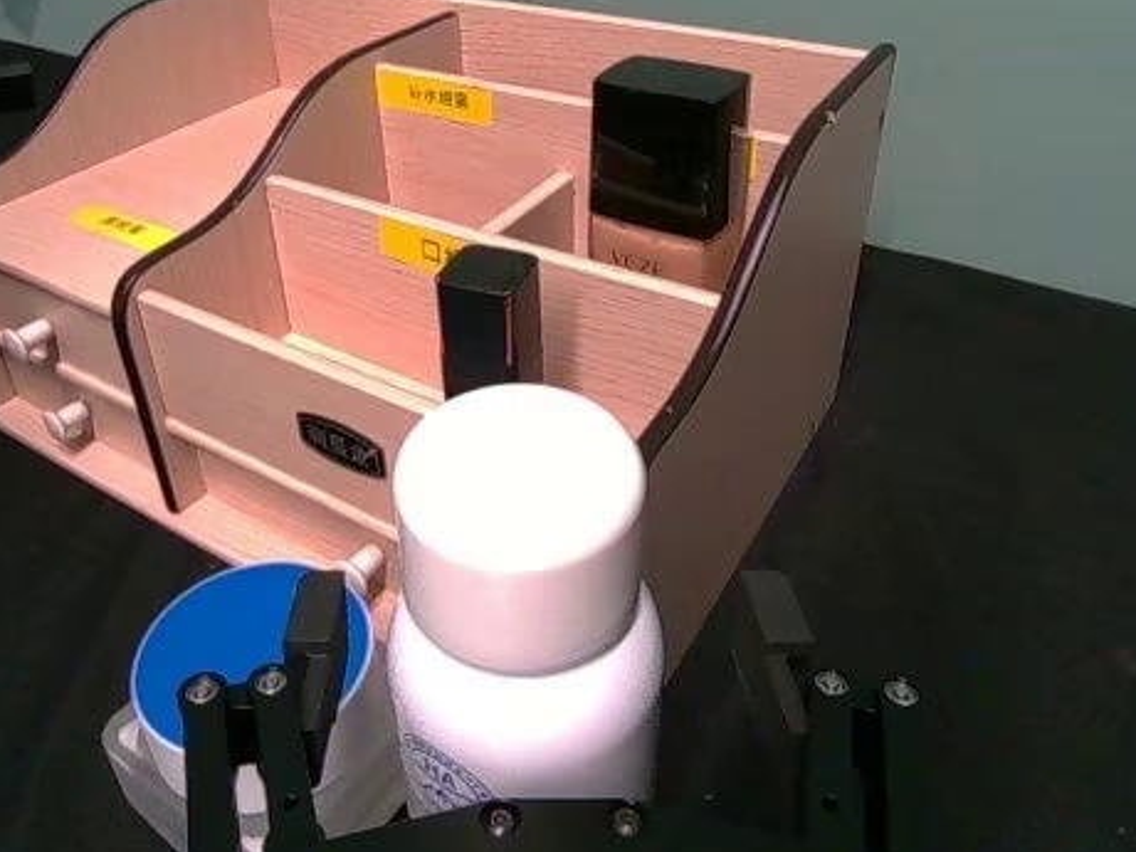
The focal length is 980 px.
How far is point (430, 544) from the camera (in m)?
0.122
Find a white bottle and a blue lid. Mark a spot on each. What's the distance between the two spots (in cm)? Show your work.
White bottle: at (522, 638), depth: about 12.9 cm
Blue lid: at (225, 626), depth: about 22.5 cm
Offset in the image plane: about 7.3 cm
Depth offset = 22.5 - 12.9 = 9.6 cm
Distance = sqrt(offset in the image plane^2 + depth offset^2) = sqrt(7.3^2 + 9.6^2) = 12.1 cm
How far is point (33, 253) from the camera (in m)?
0.326
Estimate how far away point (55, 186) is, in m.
0.370
